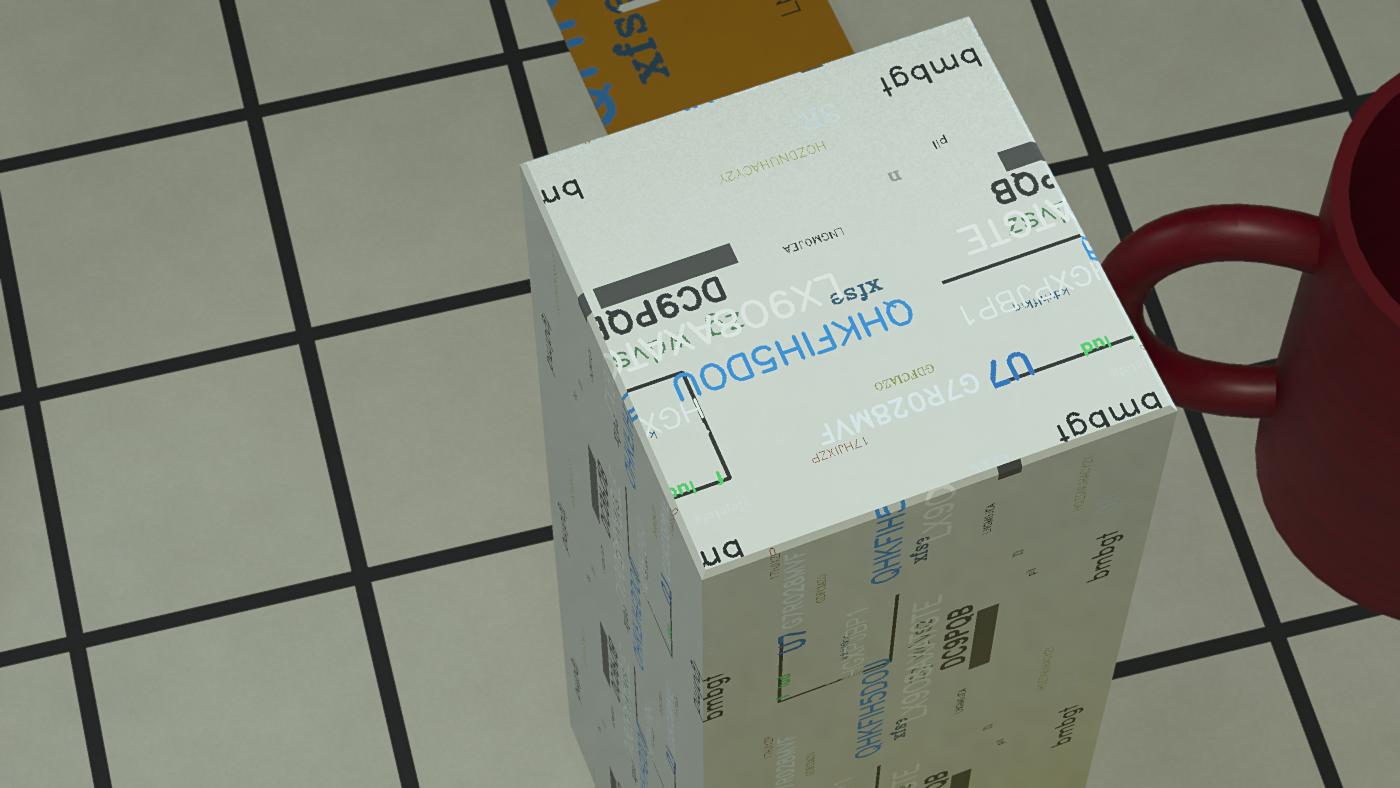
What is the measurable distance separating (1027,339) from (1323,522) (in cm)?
19.4

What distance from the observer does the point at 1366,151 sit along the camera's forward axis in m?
0.593

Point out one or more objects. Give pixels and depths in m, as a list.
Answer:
- box (837,436): 0.442 m

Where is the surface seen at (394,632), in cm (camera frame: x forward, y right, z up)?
(63.8, -5.7, -4.5)

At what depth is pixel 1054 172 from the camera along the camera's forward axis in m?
0.687

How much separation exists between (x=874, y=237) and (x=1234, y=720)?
204 mm

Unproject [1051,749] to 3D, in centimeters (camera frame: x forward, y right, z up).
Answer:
(53.3, 5.5, -5.6)

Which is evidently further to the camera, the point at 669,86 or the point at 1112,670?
the point at 669,86

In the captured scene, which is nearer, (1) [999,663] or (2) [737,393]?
(2) [737,393]

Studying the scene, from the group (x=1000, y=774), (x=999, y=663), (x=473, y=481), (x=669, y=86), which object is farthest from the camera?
(x=669, y=86)

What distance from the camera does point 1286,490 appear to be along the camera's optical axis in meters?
0.635

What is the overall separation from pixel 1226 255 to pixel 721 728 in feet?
0.521

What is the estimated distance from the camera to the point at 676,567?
44.9 cm

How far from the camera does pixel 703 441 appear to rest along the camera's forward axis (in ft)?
1.449

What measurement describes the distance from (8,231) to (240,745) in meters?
0.123

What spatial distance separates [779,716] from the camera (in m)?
0.480

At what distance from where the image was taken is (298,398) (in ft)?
2.173

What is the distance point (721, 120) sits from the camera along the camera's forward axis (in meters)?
0.466
